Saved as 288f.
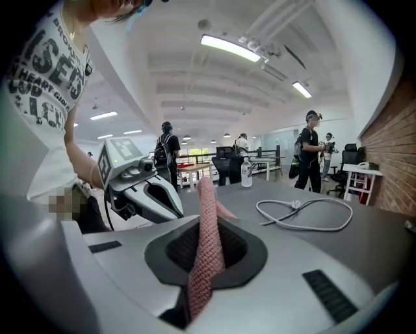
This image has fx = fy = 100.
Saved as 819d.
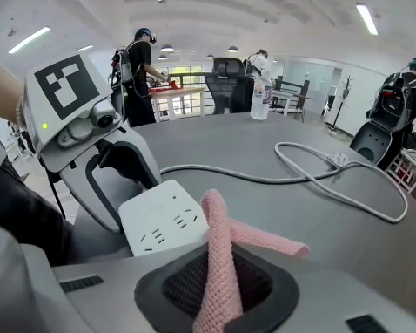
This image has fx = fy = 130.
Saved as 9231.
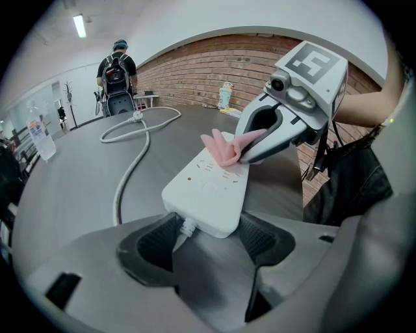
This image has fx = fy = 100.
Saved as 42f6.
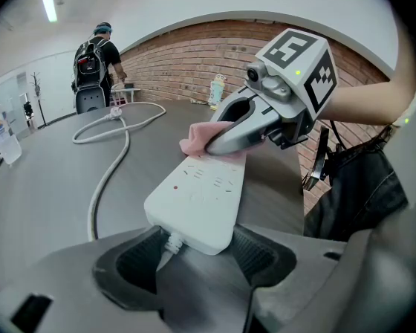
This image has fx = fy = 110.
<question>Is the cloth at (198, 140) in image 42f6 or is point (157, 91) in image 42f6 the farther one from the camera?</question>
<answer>Point (157, 91) in image 42f6</answer>
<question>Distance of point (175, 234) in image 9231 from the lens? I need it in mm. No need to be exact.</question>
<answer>88 mm</answer>
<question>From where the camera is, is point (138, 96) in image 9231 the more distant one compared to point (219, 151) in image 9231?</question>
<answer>Yes</answer>
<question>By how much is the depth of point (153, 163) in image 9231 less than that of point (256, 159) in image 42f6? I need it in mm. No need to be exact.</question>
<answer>98 mm</answer>
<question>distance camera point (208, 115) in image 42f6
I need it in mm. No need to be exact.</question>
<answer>503 mm</answer>
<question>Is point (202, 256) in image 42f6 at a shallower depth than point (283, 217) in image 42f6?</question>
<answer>Yes</answer>
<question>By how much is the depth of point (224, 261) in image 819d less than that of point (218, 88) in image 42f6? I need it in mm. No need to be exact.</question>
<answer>602 mm</answer>
